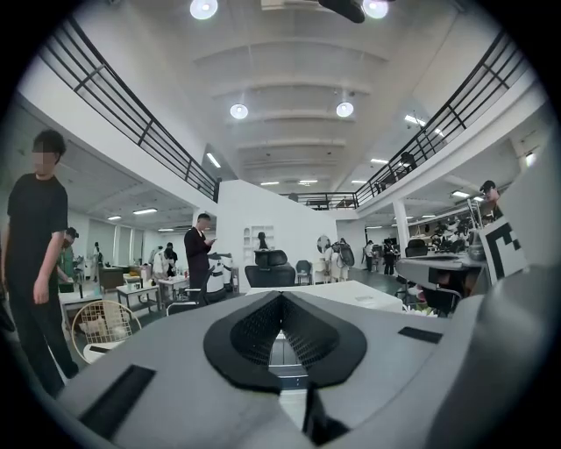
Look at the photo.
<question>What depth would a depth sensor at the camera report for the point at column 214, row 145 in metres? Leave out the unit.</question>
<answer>4.38</answer>
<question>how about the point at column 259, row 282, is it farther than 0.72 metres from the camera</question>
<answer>Yes</answer>
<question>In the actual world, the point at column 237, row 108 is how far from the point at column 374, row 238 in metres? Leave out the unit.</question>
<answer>9.54</answer>
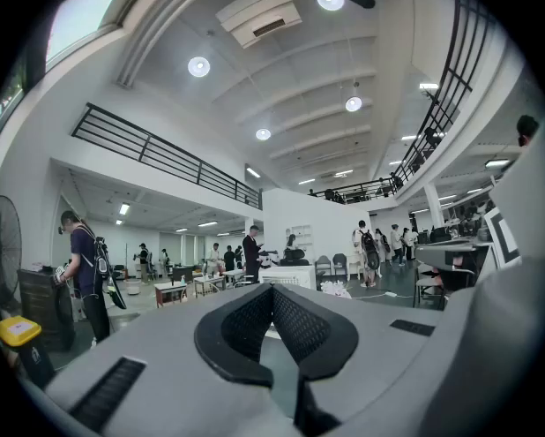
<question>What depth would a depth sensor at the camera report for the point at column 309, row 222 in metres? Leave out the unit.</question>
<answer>4.92</answer>
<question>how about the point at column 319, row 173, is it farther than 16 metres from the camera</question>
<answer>No</answer>
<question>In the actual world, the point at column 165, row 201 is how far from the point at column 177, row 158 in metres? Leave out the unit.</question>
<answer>1.32</answer>
